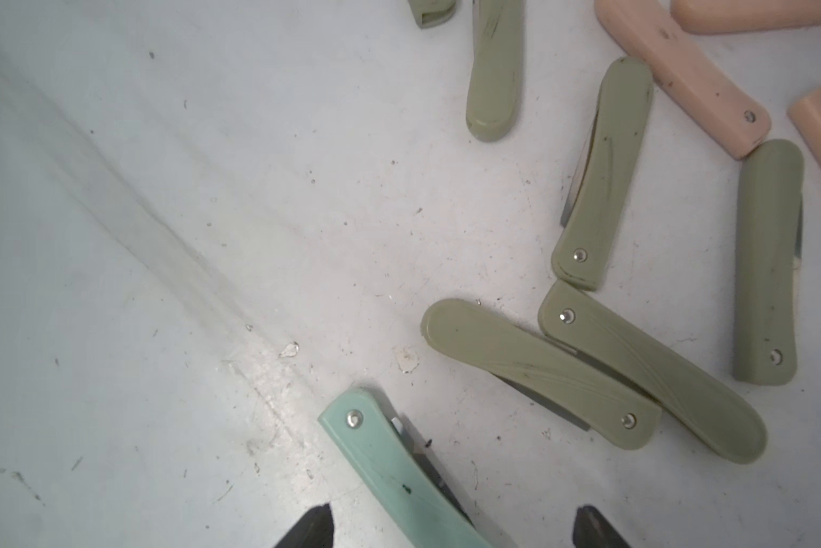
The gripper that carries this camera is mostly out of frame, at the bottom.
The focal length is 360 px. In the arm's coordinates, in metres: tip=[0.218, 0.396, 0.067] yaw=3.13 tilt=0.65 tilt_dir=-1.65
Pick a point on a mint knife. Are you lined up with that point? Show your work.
Mint knife: at (416, 501)
Going straight down, the gripper lands at: (448, 480)
Error right in the picture ≈ -0.013 m
Error up in the picture ≈ -0.007 m
Picture right, in the arm's axes = (cos(yaw), sin(yaw)) = (cos(3.13), sin(3.13)) = (-1.000, 0.012)
Picture up, in the arm's axes = (-sin(yaw), cos(yaw)) = (-0.012, -1.000)
Move = error right × picture right + error up × picture up = -0.013 × (-1.000, 0.012) + (-0.007) × (-0.012, -1.000) = (0.013, 0.007) m
New position = tip + move = (0.218, 0.396) + (0.013, 0.007) = (0.231, 0.403) m
Distance to move = √(0.013² + 0.007²) = 0.015 m
Lined up (within 0.02 m)? 0.015 < 0.02, so yes
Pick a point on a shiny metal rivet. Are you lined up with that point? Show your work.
Shiny metal rivet: at (353, 419)
Going straight down, the gripper lands at: (448, 480)
Error right in the picture ≈ -0.038 m
Error up in the picture ≈ 0.022 m
Picture right, in the arm's axes = (cos(yaw), sin(yaw)) = (cos(3.13), sin(3.13)) = (-1.000, 0.012)
Picture up, in the arm's axes = (-sin(yaw), cos(yaw)) = (-0.012, -1.000)
Move = error right × picture right + error up × picture up = -0.038 × (-1.000, 0.012) + 0.022 × (-0.012, -1.000) = (0.038, -0.022) m
New position = tip + move = (0.218, 0.396) + (0.038, -0.022) = (0.256, 0.374) m
Distance to move = √(0.038² + (-0.022)²) = 0.044 m
Lined up (within 0.02 m)? 0.044 ≥ 0.02, so no
